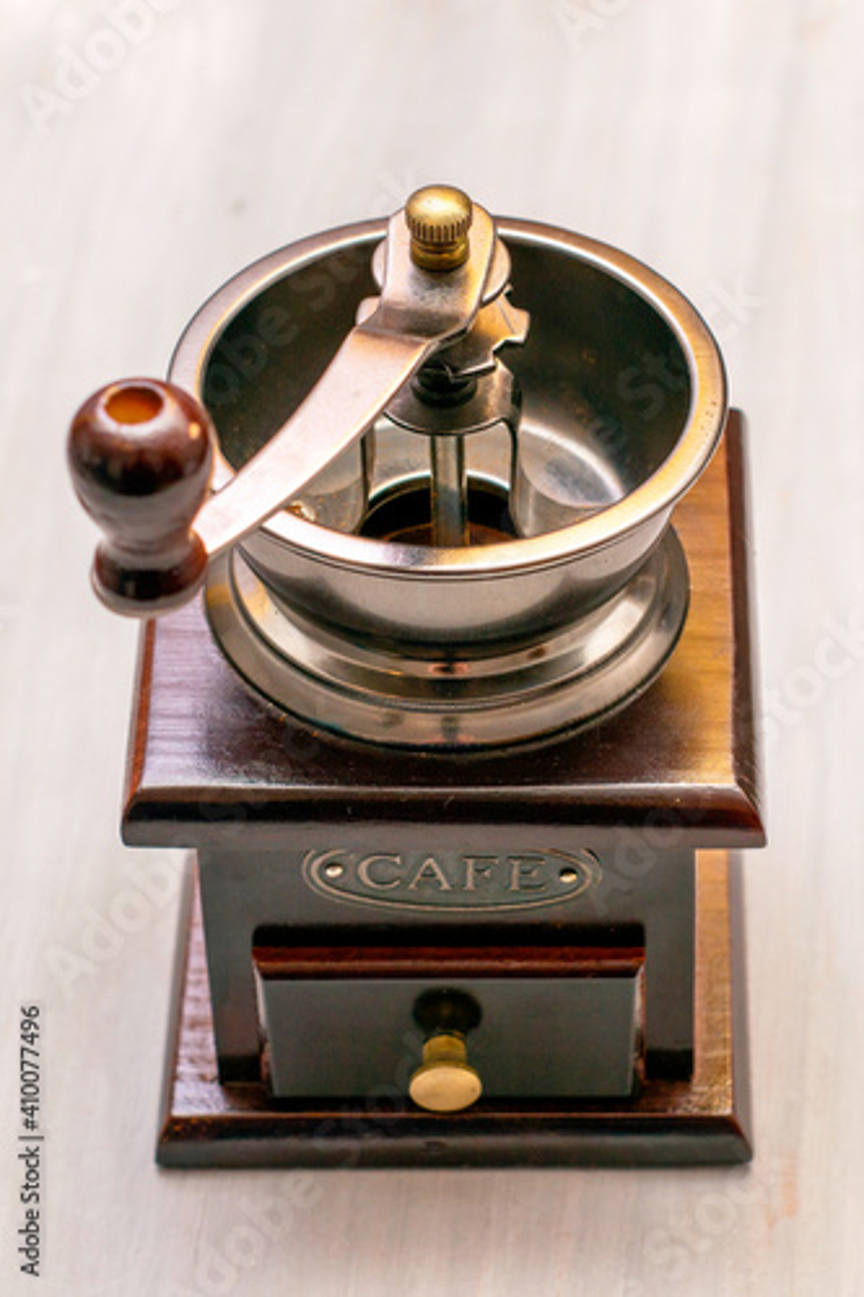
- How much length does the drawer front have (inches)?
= 2.9
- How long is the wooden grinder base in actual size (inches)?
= 4.6
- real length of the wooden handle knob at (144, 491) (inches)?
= 1.5
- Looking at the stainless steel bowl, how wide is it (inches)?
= 3.8
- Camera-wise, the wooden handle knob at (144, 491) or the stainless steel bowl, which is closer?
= wooden handle knob
